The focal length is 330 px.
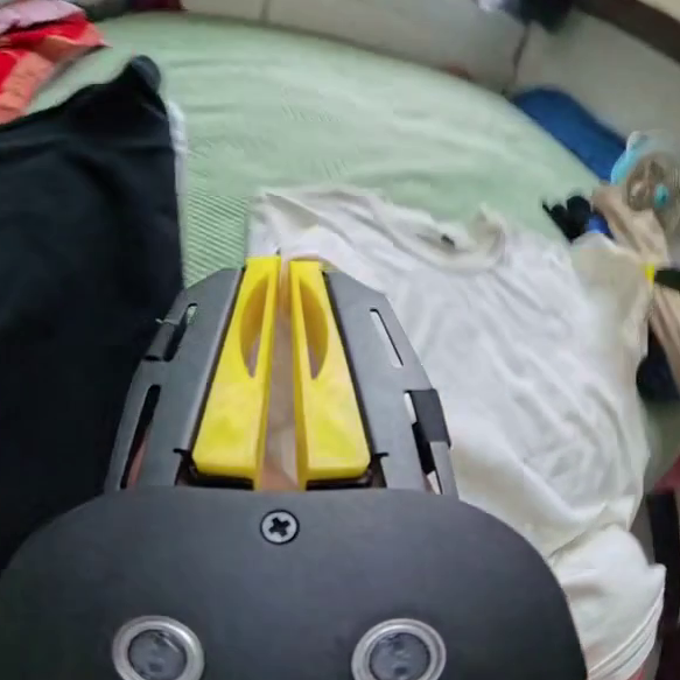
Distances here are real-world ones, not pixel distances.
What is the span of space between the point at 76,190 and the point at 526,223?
1.936 ft

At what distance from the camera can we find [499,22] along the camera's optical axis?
102.4 centimetres

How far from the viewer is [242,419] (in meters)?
0.072

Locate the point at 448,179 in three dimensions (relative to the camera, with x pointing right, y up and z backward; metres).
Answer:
(0.178, 0.242, -0.460)

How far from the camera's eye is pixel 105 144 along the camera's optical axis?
17.2 cm

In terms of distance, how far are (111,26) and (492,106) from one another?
4.647 feet

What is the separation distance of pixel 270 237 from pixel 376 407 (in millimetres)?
238

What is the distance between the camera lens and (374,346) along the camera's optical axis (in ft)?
0.298

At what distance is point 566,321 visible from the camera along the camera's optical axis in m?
0.378

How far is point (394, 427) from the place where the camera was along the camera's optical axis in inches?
2.98

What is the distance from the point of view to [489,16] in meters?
0.995

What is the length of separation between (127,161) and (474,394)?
33.2 centimetres

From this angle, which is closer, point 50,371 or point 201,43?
point 50,371

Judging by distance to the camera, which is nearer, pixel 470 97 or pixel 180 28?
pixel 180 28

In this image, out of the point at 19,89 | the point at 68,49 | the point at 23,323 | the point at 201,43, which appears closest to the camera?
the point at 23,323

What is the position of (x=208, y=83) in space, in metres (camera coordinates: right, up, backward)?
(-0.224, 0.450, -0.427)

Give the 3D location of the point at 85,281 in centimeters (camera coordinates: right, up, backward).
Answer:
(-14.4, 2.8, -14.7)

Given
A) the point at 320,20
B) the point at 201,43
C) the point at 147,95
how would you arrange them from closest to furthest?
the point at 147,95, the point at 201,43, the point at 320,20

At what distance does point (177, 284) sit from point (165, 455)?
0.139m

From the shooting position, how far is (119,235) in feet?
0.530

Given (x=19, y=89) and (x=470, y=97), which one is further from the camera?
(x=470, y=97)

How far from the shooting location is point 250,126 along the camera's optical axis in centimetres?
36.9

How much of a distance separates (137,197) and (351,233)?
0.686ft
